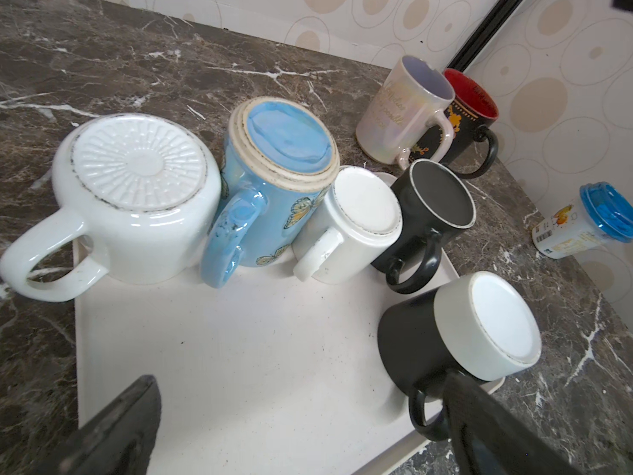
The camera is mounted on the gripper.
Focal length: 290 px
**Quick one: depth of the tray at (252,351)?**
approximately 230 mm

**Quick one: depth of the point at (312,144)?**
approximately 207 mm

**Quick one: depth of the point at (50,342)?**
approximately 181 mm

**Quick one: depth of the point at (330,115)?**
approximately 453 mm

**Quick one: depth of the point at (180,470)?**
approximately 178 mm

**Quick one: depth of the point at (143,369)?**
approximately 193 mm

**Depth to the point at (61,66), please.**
approximately 283 mm

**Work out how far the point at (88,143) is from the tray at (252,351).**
approximately 173 mm

